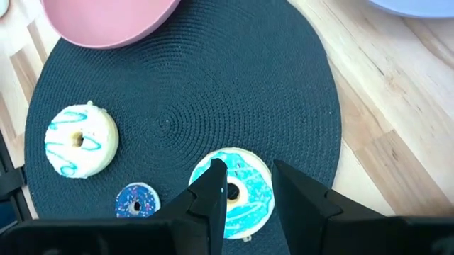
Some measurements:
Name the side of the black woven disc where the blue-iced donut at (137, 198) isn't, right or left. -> Right.
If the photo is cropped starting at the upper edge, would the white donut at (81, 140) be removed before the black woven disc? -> No.
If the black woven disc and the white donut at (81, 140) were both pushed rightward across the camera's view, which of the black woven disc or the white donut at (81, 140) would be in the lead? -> The black woven disc.
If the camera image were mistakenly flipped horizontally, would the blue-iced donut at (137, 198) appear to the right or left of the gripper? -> Right.
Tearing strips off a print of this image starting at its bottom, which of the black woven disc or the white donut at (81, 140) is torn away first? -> The white donut.
